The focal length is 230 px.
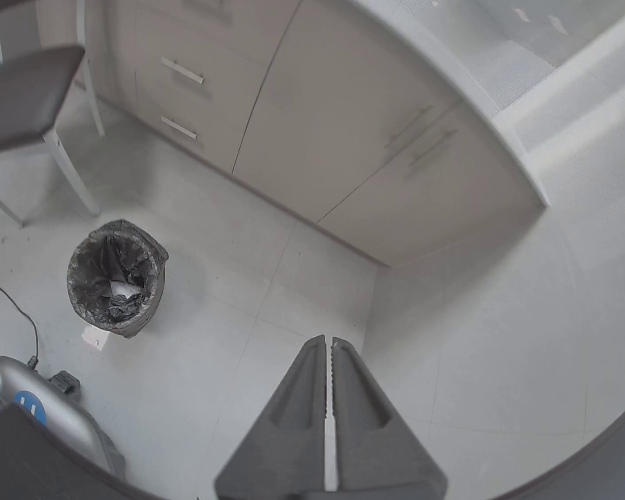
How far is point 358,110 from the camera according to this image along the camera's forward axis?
45.1 cm

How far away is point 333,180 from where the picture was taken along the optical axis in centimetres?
66.6

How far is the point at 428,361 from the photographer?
24.42 inches

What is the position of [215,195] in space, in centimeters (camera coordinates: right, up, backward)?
(-39.3, 21.0, -87.1)

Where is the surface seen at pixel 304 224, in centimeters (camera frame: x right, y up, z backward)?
(-3.8, 11.2, -102.2)

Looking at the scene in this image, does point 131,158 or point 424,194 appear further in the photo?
point 131,158

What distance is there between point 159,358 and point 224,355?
0.689 ft

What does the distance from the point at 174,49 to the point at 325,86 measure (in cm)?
43.1

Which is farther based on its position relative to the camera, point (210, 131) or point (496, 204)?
point (210, 131)

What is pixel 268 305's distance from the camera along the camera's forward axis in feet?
2.76

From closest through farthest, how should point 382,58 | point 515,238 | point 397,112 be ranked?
point 382,58 → point 397,112 → point 515,238

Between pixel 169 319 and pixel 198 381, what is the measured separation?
0.22m

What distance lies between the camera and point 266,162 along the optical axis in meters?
0.69

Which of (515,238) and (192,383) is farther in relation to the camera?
(192,383)

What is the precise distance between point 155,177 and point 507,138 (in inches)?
44.43

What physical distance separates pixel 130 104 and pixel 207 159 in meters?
0.39

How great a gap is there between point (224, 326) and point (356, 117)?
74.7cm

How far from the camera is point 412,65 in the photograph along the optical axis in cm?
32.8

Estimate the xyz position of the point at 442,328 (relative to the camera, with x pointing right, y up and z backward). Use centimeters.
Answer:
(39.4, -25.0, -63.4)

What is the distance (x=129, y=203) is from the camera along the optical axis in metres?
0.70

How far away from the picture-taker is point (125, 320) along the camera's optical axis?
427 millimetres

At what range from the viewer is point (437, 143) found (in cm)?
45.1

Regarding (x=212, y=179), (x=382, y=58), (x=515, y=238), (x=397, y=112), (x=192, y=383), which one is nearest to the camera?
(x=382, y=58)
